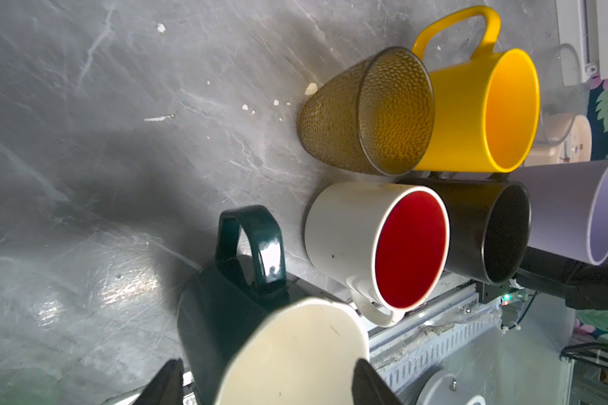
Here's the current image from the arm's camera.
Does a tool sliding straight from the lilac tumbler seen at (575, 192) to the mug seen at (375, 235) move toward the image's right edge?
(1) no (2) yes
-> (1)
If a finger tracing straight across the picture must touch the lilac tumbler seen at (575, 192) before the mug seen at (375, 235), does it start from the left or right?
(1) right (2) left
-> (1)
